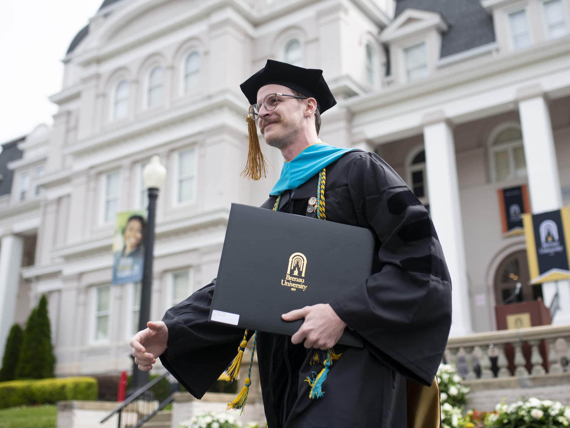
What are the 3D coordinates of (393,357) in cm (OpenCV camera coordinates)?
(44, 58, 261)

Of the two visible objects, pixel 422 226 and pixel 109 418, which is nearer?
pixel 422 226

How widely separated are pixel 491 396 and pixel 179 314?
889 centimetres

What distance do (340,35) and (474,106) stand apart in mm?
5458

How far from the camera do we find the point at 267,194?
72.4ft

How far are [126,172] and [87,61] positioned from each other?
6.29 metres

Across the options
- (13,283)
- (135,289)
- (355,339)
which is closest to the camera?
(355,339)

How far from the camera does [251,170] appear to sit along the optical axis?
12.5ft

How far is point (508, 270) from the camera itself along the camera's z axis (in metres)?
21.8

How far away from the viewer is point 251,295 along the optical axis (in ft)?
8.82

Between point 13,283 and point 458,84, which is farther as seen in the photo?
point 13,283

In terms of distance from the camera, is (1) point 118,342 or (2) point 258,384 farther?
(1) point 118,342

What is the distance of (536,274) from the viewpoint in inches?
630

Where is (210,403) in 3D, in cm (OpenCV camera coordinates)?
(-137, 352, 1187)

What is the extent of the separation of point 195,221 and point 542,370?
13680mm

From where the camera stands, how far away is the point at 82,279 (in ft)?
82.9

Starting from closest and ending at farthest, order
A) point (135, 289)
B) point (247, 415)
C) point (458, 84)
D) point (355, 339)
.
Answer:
point (355, 339) < point (247, 415) < point (458, 84) < point (135, 289)

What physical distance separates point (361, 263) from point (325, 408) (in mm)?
633

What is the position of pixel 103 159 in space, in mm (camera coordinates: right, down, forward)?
(-7351, -2203, 25840)

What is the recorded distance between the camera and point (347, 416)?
255 centimetres

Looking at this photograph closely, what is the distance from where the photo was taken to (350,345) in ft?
8.80

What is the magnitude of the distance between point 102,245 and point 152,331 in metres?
22.4

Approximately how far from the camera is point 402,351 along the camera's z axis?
2.63 metres
